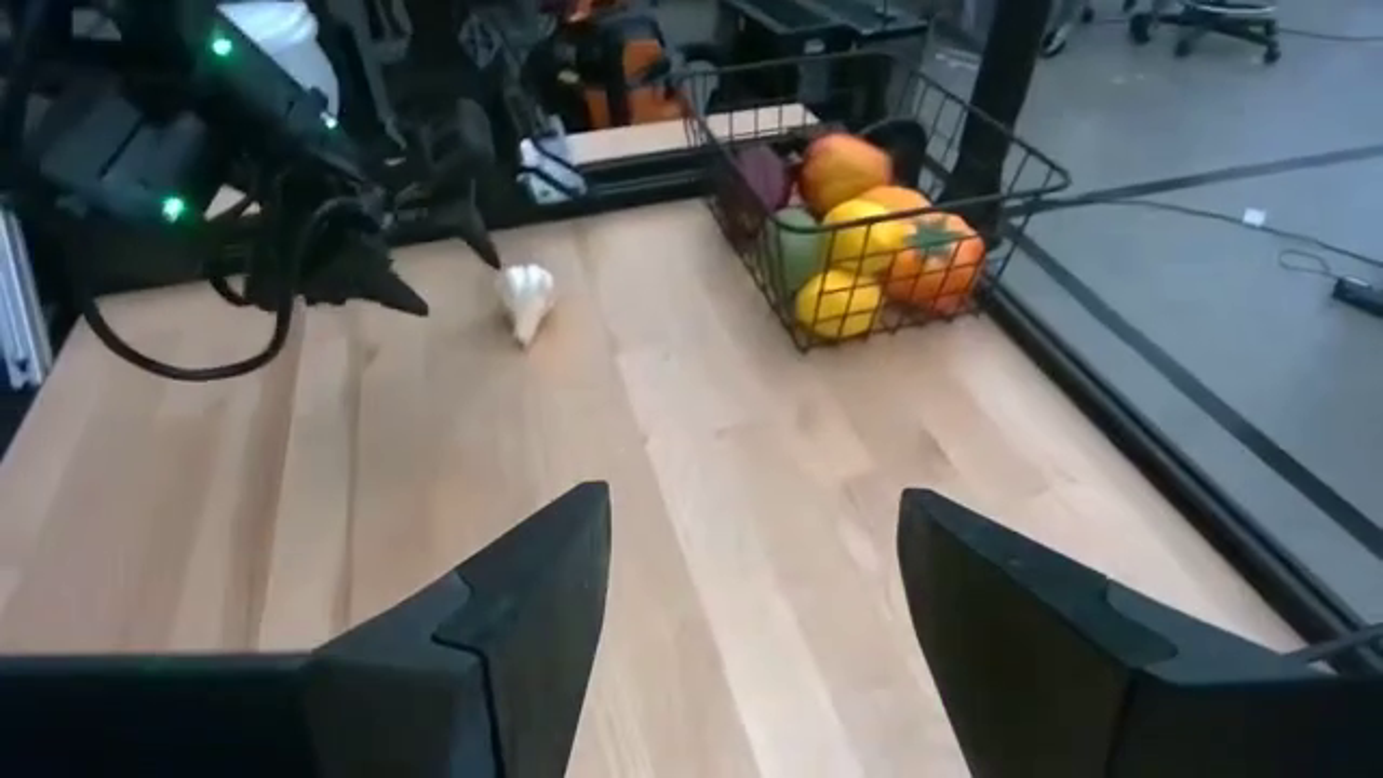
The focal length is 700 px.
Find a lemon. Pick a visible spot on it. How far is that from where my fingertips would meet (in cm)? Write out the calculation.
Where the fingertips would meet: pixel (763, 512), depth ≈ 10.9 cm
Lemon: pixel (837, 301), depth ≈ 51.8 cm
Ahead = object depth - fingertip depth = 51.8 - 10.9 = 40.9 cm
Right of the fingertips ≈ 9.5 cm
Down from the fingertips ≈ -8.7 cm
Straight-line distance = √(ahead² + right² + down²) = √(40.9² + 9.5² + (-8.7)²) = 42.9 cm
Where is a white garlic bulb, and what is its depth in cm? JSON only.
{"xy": [526, 284], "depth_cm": 54.3}
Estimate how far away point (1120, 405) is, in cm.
46.9
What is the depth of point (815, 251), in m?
0.518
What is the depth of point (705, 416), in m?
0.492
